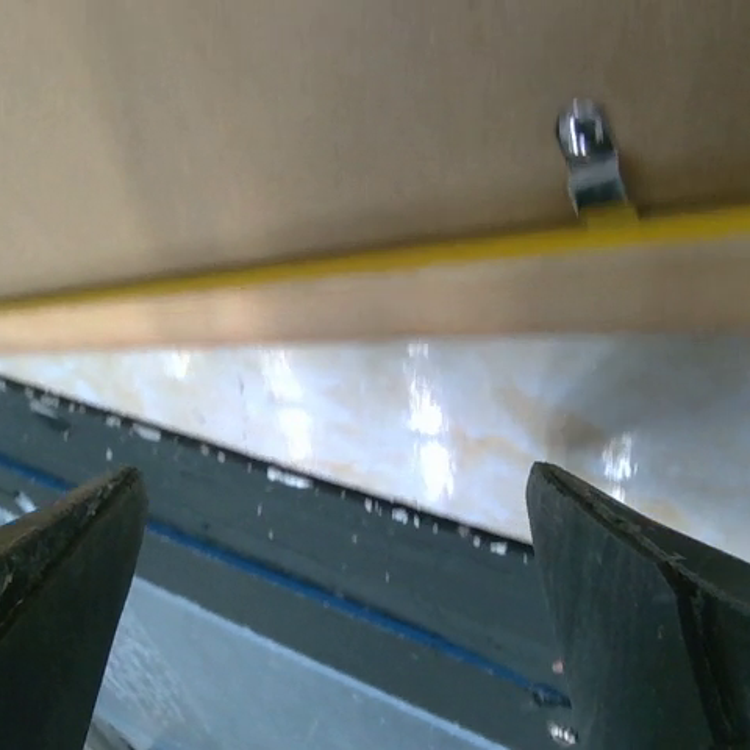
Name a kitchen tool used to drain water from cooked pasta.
A colander
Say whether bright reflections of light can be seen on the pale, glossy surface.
Yes, they can.
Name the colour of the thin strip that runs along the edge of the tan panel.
The thin strip along the edge of the tan panel is yellow.
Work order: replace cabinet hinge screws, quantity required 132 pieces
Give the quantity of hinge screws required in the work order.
132 pieces
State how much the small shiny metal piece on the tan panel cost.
I can't tell from the photo what the small shiny metal piece cost.
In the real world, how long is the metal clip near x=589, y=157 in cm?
1.6
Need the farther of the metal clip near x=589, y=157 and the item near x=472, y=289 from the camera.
item near x=472, y=289
